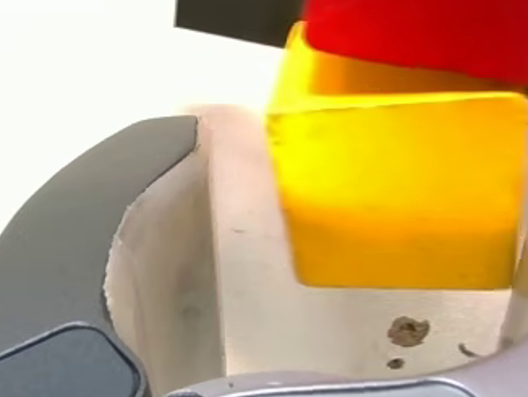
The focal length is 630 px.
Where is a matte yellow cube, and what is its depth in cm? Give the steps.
Location: (400, 161)
Edges: (271, 154), (525, 161)
Span in pixels = √((525 - 271)² + (161 - 154)²) = 254 px
True span ≈ 4.0 cm
Distance from the camera = focal length × true span / span in pixels = 630 × 4.0 / 254 = 9.9 cm
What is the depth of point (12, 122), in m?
0.172
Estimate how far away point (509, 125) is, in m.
0.095
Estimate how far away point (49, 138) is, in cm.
17.2
